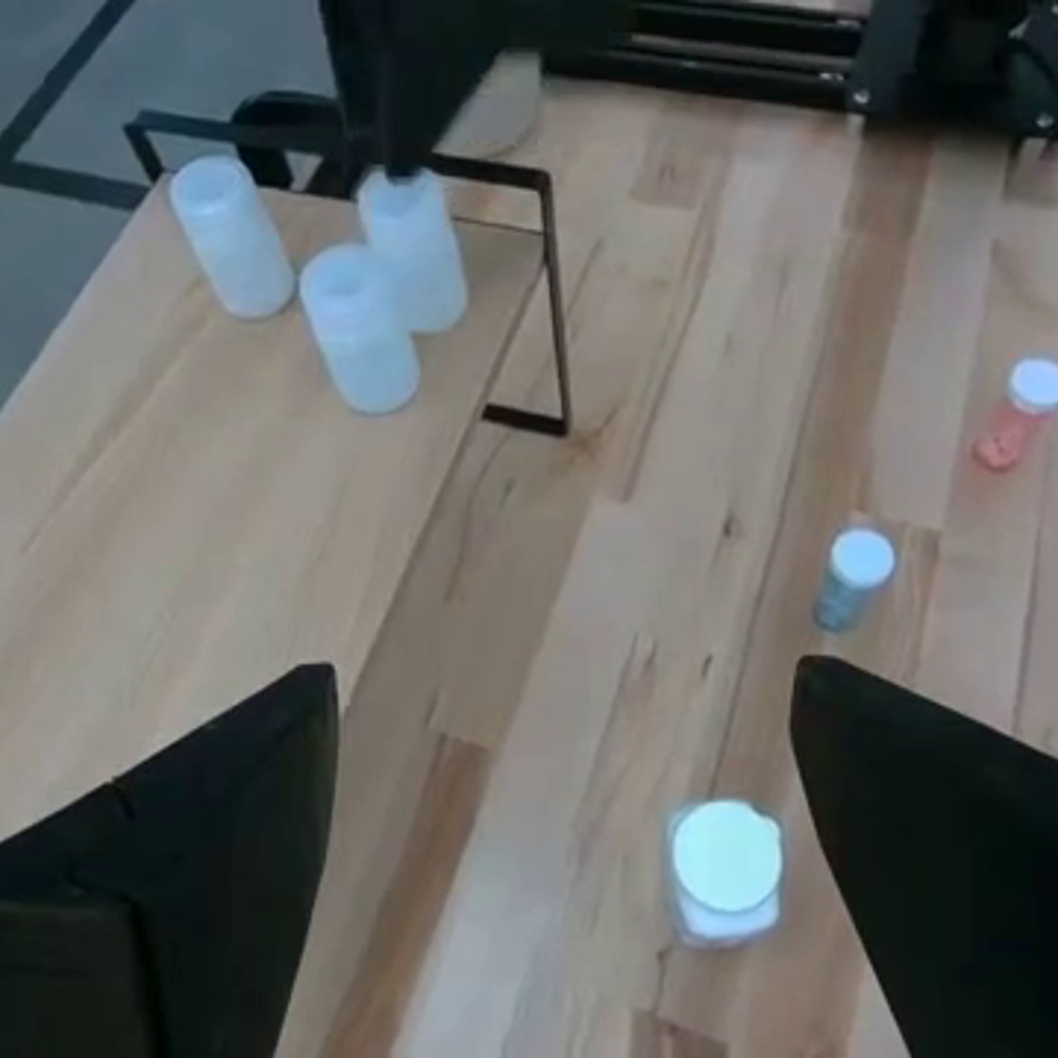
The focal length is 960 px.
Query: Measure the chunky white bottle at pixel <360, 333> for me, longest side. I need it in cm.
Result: Around 6.5 cm.
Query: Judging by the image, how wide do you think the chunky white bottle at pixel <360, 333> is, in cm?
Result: Around 3.1 cm.
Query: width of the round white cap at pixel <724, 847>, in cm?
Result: Around 3.8 cm.
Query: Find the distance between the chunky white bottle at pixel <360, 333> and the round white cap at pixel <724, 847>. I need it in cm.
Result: Around 22.8 cm.
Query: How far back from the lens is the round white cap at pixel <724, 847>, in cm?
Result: Around 34.7 cm.
